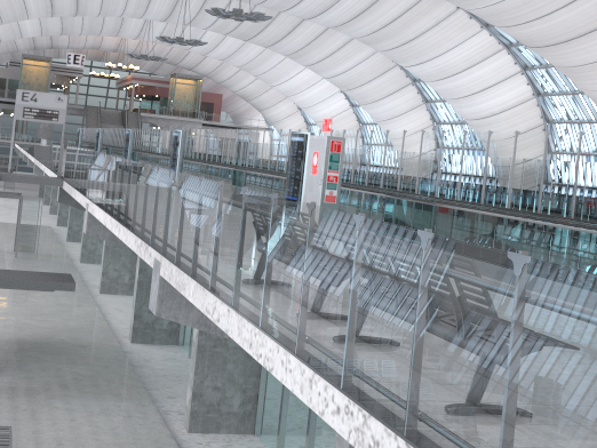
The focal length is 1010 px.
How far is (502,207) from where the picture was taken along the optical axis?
17262mm

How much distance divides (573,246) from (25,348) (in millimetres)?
21203

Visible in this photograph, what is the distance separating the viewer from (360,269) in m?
6.00

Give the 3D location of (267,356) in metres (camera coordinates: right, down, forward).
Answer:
(-0.24, 1.00, 7.80)

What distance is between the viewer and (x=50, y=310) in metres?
36.7

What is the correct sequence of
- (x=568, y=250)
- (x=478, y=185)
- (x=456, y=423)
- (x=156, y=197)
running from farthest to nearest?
(x=478, y=185), (x=156, y=197), (x=568, y=250), (x=456, y=423)

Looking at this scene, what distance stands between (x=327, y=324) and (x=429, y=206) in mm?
10193

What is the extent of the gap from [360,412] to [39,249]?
51164 millimetres

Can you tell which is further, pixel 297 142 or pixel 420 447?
pixel 297 142

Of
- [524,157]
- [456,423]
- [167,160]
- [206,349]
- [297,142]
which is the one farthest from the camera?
[167,160]

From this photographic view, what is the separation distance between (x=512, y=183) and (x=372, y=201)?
294 cm

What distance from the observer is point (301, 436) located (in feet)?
67.8

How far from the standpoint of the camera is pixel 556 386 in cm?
393

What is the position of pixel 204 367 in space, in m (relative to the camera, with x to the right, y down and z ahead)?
(-2.14, 3.24, 23.33)

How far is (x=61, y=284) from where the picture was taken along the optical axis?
78.1 feet

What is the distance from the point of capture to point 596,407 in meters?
3.67

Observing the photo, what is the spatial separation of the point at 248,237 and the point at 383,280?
306 cm

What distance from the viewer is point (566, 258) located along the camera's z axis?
41.0 ft

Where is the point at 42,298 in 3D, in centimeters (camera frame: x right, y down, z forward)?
(-977, 284, 3904)

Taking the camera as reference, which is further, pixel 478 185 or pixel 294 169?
pixel 294 169

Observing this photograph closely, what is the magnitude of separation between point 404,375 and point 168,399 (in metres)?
21.6

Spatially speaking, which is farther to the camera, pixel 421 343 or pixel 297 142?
pixel 297 142

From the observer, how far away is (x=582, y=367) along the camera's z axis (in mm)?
3764
